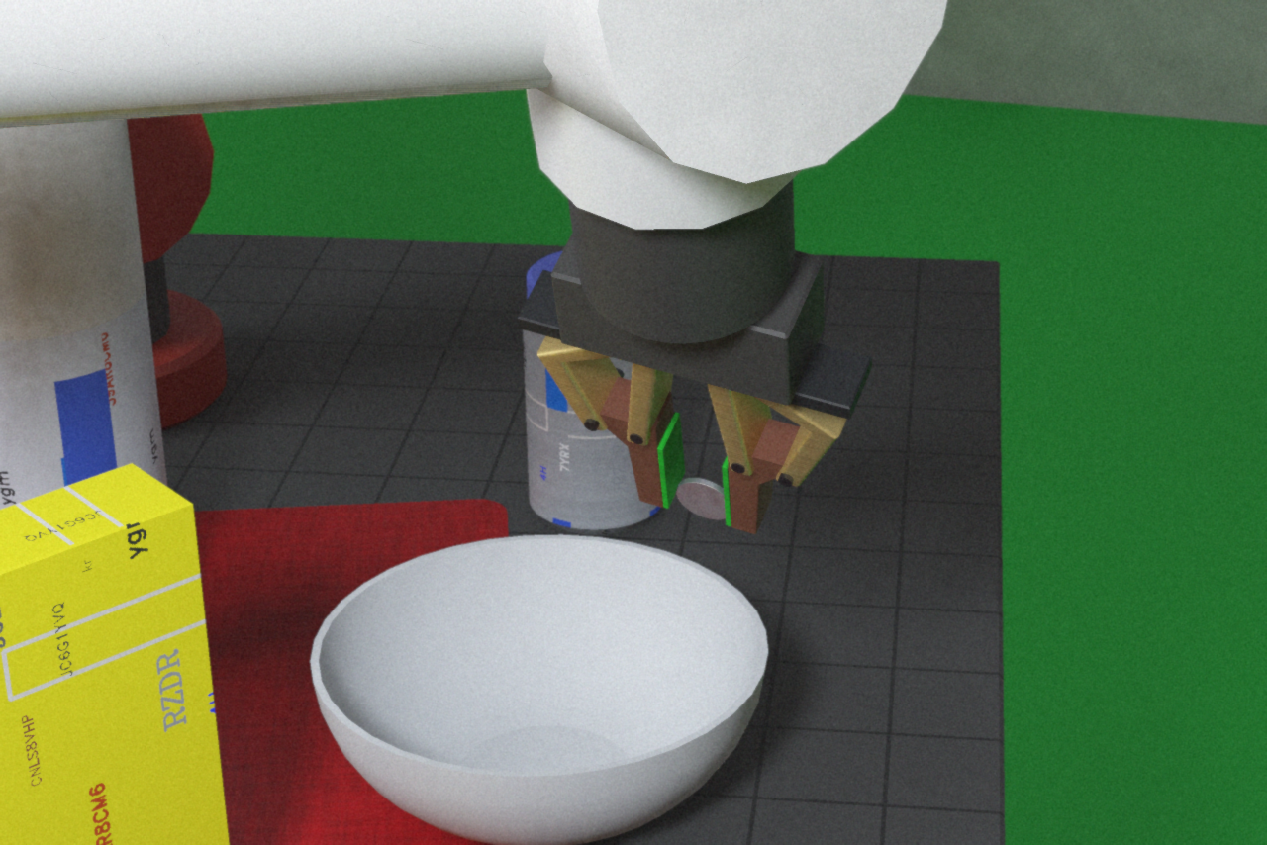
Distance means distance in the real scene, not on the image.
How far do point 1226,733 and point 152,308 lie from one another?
1678 millimetres

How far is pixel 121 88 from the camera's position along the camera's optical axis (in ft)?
1.75

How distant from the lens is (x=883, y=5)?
1.875ft

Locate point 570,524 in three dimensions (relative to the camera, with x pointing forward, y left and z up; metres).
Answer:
(1.117, 0.028, -0.046)

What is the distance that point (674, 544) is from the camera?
1.11 meters

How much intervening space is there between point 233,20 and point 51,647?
29.5 cm

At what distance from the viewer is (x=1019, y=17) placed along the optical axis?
4.33 meters

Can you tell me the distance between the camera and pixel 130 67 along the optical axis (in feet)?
1.73

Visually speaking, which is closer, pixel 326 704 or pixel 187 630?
pixel 187 630

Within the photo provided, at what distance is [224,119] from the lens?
14.391 feet

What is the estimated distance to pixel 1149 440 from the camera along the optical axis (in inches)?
126.87

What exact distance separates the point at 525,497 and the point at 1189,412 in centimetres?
227.8

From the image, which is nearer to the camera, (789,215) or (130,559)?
(789,215)

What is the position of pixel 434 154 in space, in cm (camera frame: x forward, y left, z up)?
(421.0, 33.6, 45.1)

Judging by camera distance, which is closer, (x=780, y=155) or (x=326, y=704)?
(x=780, y=155)

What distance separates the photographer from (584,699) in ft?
3.24

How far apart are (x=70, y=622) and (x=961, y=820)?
0.35 m
